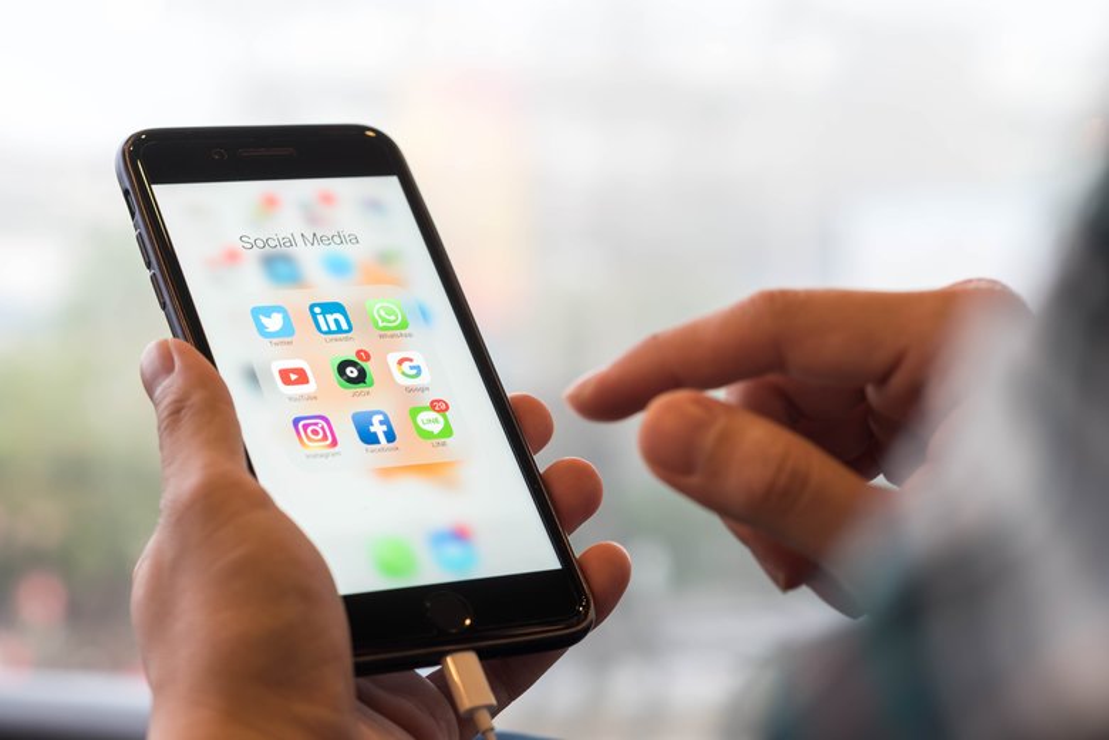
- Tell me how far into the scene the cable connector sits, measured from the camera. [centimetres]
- Approximately 40 cm.
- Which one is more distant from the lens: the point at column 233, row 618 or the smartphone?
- It would be the smartphone.
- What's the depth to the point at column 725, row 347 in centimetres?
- Maybe 35 cm.
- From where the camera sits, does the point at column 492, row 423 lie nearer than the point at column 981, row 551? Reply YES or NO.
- NO
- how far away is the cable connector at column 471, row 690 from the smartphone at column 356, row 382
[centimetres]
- Close to 9 cm.
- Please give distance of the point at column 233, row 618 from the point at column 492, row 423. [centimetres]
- About 11 cm, straight-line.
